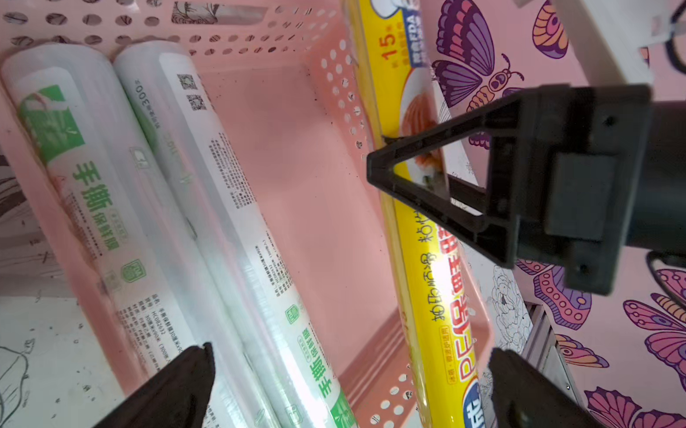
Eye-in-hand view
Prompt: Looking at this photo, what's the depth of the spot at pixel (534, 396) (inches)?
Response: 3.0in

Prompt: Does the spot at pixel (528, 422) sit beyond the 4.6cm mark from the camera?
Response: Yep

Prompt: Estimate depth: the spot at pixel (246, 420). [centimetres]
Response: 17.9cm

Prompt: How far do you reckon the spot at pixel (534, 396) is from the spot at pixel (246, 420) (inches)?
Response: 6.3in

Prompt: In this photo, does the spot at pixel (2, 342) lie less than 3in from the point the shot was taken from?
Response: Nope

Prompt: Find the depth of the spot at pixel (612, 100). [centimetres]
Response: 9.0cm

